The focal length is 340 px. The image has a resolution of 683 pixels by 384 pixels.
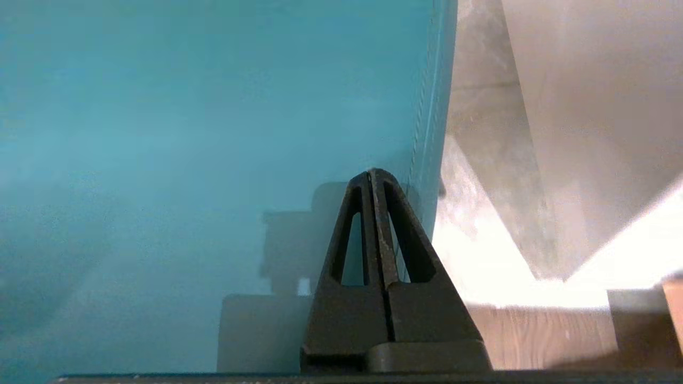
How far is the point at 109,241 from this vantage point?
0.171 m

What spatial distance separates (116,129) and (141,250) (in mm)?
74

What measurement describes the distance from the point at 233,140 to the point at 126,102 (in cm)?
7.1

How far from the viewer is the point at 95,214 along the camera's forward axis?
0.580 ft

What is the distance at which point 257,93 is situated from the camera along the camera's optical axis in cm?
18.4

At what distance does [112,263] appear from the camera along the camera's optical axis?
166 millimetres

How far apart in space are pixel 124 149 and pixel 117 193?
0.026m

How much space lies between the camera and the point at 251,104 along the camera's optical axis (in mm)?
184

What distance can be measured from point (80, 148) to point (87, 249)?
0.060 meters

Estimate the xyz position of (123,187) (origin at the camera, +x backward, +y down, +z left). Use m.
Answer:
(-0.180, -0.004, 0.117)

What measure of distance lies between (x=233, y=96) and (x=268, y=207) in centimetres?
6.8

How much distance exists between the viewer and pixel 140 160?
0.184 m

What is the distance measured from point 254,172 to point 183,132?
0.162 ft

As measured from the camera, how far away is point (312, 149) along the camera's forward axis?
0.561ft

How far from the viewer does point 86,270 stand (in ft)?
0.545

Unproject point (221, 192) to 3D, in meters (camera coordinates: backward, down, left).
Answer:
(-0.171, -0.001, 0.061)

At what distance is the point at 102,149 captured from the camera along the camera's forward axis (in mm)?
188

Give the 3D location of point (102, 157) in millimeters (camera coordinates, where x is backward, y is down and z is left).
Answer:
(-186, -21, 132)
